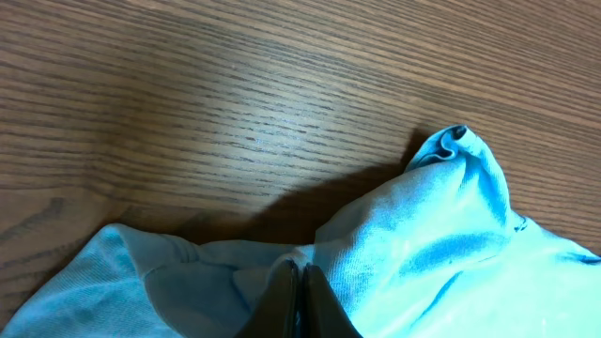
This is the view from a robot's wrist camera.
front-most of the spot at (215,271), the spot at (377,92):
The spot at (215,271).
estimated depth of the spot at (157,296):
135 mm.
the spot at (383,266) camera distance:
152 mm.
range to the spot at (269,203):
162 mm.
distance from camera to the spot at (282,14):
154 mm.
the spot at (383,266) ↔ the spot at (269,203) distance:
66 mm.
